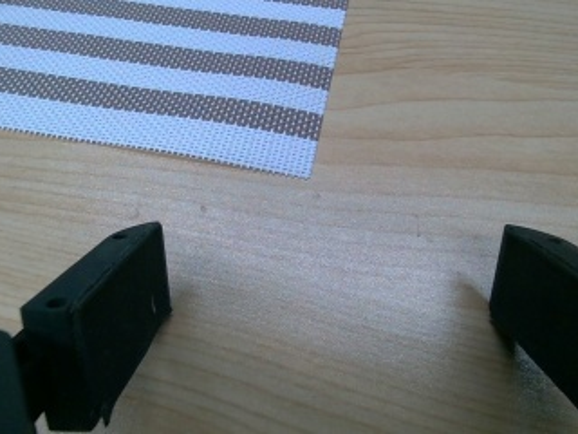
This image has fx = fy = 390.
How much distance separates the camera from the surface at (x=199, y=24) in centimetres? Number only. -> 15.3
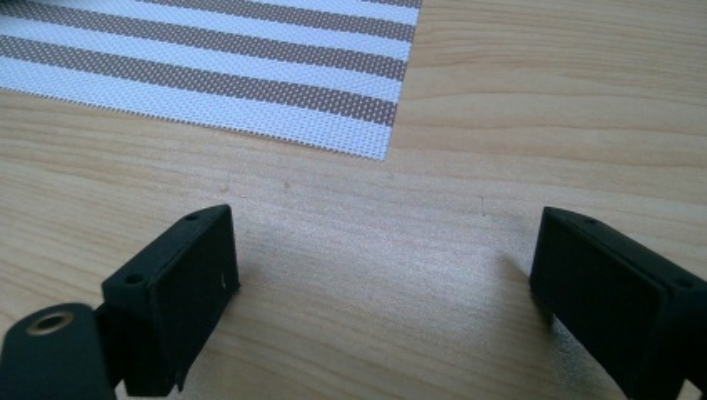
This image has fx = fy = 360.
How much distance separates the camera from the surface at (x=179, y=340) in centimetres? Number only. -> 6.3
